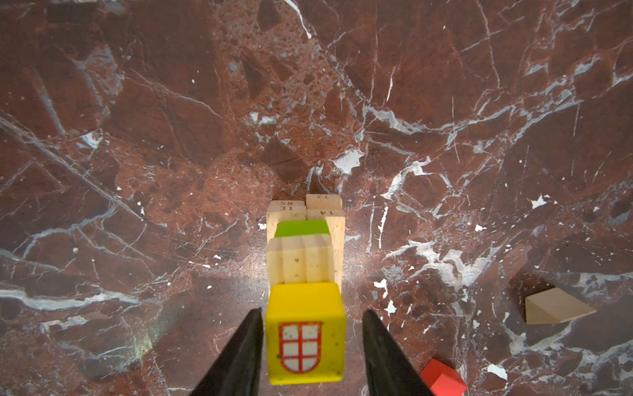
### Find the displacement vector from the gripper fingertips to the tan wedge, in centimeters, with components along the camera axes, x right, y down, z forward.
(19.8, 3.3, 8.6)

